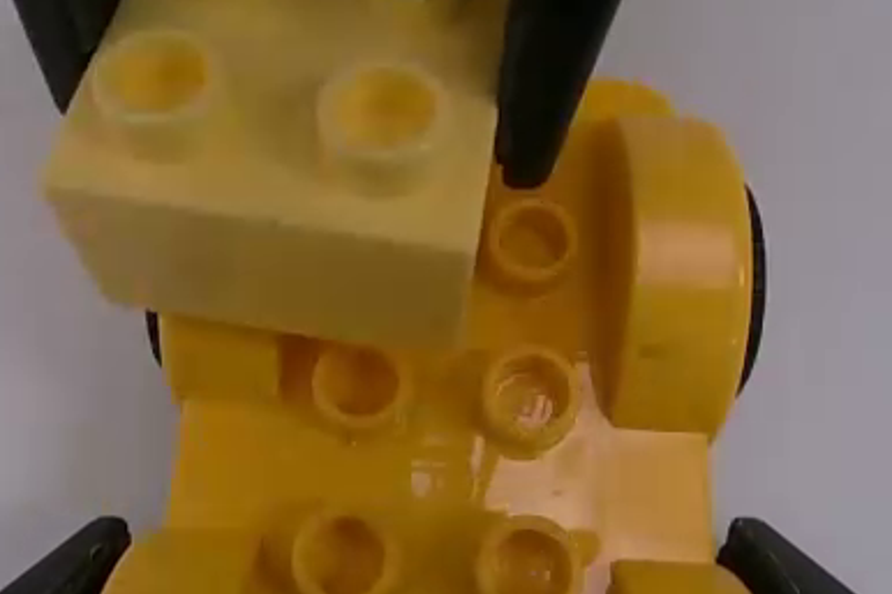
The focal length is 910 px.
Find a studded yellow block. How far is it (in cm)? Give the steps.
Pixel: (271, 158)
Endpoints: (87, 77), (491, 138)
Size in pixels = √((491 − 87)² + (138 − 77)²) = 409 px
Actual size ≈ 3.1 cm
Depth = focal length × actual size ÷ size in pixels = 910 × 3.1 ÷ 409 = 6.9 cm
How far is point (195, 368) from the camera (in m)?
0.088
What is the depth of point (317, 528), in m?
0.080
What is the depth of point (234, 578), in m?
0.075
